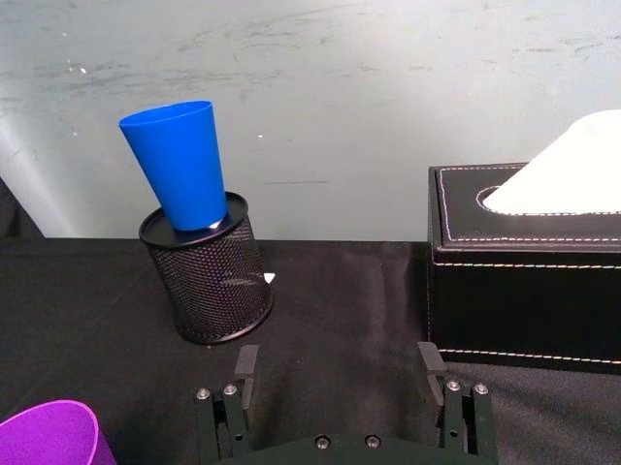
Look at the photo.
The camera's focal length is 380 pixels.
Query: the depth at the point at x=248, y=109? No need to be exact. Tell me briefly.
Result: The camera is separated from the point at x=248, y=109 by 25 inches.
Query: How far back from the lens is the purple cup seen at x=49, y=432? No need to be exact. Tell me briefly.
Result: In camera coordinates, the purple cup seen at x=49, y=432 has a depth of 7 inches.
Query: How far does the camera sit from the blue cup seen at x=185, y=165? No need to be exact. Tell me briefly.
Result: The distance between the lens and the blue cup seen at x=185, y=165 is 10 inches.
